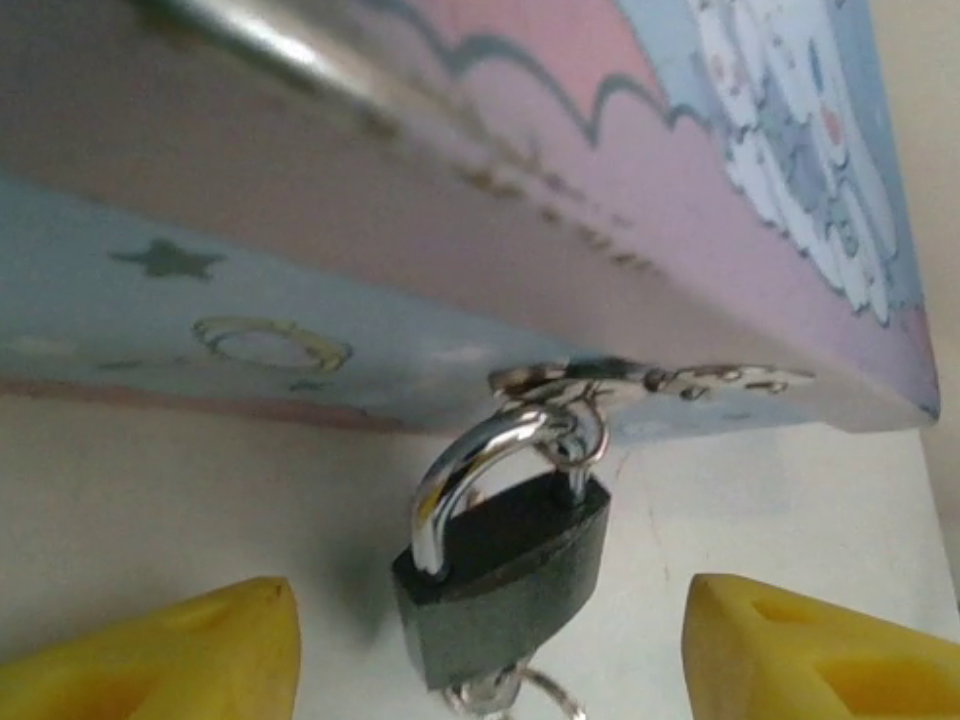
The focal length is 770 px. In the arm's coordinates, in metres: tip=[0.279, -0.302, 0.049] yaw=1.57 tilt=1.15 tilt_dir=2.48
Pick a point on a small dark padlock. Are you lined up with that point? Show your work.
Small dark padlock: pixel (506, 566)
Going straight down, the gripper lands at: (406, 617)
Gap right in the image ~ 0.012 m
Gap up in the image ~ 0.007 m
Image right, in the arm's axes = (cos(yaw), sin(yaw)) = (cos(1.57), sin(1.57)) = (0.001, 1.000)
Image up, in the arm's axes = (-sin(yaw), cos(yaw)) = (-1.000, 0.001)
Move = gap right * image right + gap up * image up = 0.012 * (0.001, 1.000) + 0.007 * (-1.000, 0.001) = (-0.007, 0.012) m
New position = tip + move = (0.279, -0.302) + (-0.007, 0.012) = (0.272, -0.290) m
Distance to move = sqrt((-0.007)**2 + 0.012**2) = 0.014 m
Lined up (within 0.02 m)? 0.014 < 0.02, so yes
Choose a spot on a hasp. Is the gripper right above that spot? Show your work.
Hasp: pixel (642, 381)
Going straight down, the gripper lands at: (406, 617)
Gap right in the image ~ 0.004 m
Gap up in the image ~ 0.027 m
Image right, in the arm's axes = (cos(yaw), sin(yaw)) = (cos(1.57), sin(1.57)) = (0.001, 1.000)
Image up, in the arm's axes = (-sin(yaw), cos(yaw)) = (-1.000, 0.001)
Move = gap right * image right + gap up * image up = 0.004 * (0.001, 1.000) + 0.027 * (-1.000, 0.001) = (-0.027, 0.004) m
New position = tip + move = (0.279, -0.302) + (-0.027, 0.004) = (0.252, -0.298) m
Distance to move = sqrt((-0.027)**2 + 0.004**2) = 0.027 m
Lined up (within 0.02 m)? 0.027 >= 0.02, so no
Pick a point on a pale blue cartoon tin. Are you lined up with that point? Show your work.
Pale blue cartoon tin: pixel (438, 79)
Going straight down, the gripper lands at: (406, 617)
Gap right in the image ~ -0.055 m, ignoring height (the point only appears right of the landing spot because of the viewpoint)
Gap up in the image ~ 0.026 m
Image right, in the arm's axes = (cos(yaw), sin(yaw)) = (cos(1.57), sin(1.57)) = (0.001, 1.000)
Image up, in the arm's axes = (-sin(yaw), cos(yaw)) = (-1.000, 0.001)
Move = gap right * image right + gap up * image up = -0.055 * (0.001, 1.000) + 0.026 * (-1.000, 0.001) = (-0.026, -0.055) m
New position = tip + move = (0.279, -0.302) + (-0.026, -0.055) = (0.253, -0.357) m
Distance to move = sqrt((-0.026)**2 + (-0.055)**2) = 0.061 m
Lined up (within 0.02 m)? 0.061 >= 0.02, so no
